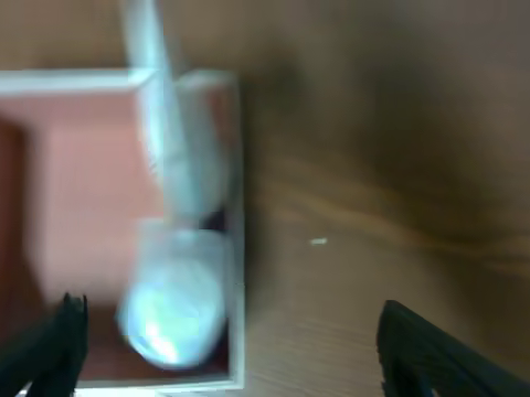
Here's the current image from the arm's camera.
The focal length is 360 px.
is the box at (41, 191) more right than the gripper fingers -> no
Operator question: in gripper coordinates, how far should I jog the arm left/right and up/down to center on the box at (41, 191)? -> left: 16.9cm; down: 5.5cm
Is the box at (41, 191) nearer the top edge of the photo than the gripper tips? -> yes
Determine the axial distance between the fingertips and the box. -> 21.6cm
